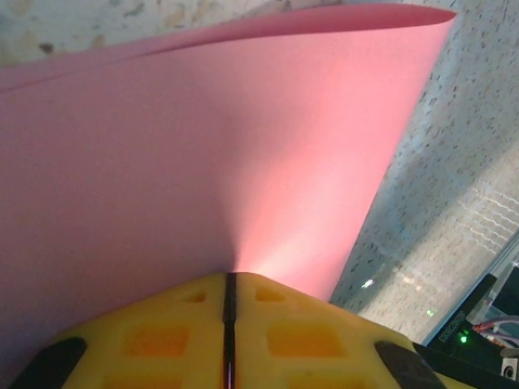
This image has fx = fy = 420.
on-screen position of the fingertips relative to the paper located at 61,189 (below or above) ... below
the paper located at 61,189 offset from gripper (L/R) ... left 2.1 centimetres
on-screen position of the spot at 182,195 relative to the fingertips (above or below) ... above
